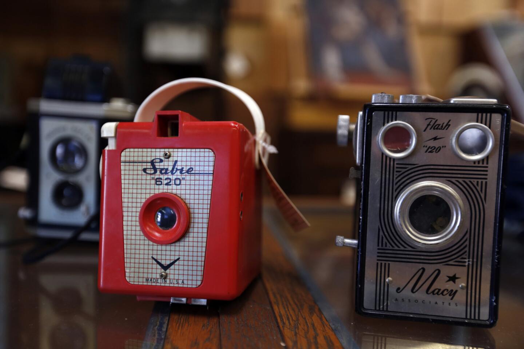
<question>Is the grid pattern faceplate seen at x=179, y=188 small enough across to fit a 59 mm opening? True or false?</question>
<answer>true</answer>
<question>What's the grasp width for the red box camera seen at x=178, y=208?</question>
<answer>I'd put it at 88 mm.</answer>
<question>Verify: width of the vintage camera seen at x=428, y=208 > 40 mm? True or false?</question>
<answer>true</answer>
<question>Which is closer to where the photo was taken from, the large front lens seen at x=429, y=214 or the blurred camera in background seen at x=69, y=146?</question>
<answer>The large front lens is closest.</answer>
<question>please estimate depth for the red box camera seen at x=178, y=208</question>
<answer>314 mm from the camera.</answer>
<question>I'm curious how long the blurred camera in background seen at x=69, y=146 is.</question>
<answer>141 mm.</answer>
